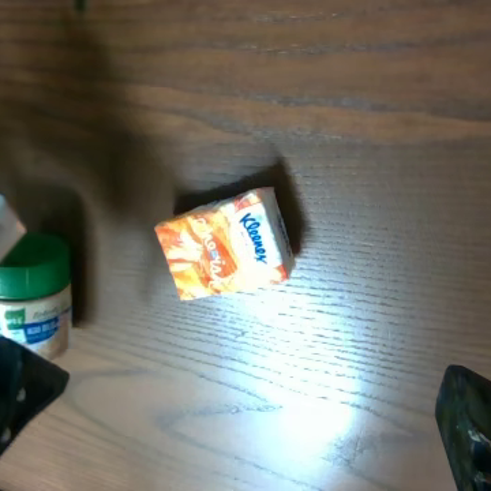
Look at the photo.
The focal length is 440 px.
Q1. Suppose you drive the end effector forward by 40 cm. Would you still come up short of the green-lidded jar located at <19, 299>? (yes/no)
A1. no

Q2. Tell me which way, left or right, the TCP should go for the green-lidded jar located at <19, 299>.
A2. left

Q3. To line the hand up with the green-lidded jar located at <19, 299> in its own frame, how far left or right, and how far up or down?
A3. left: 12.2 cm / down: 7.9 cm

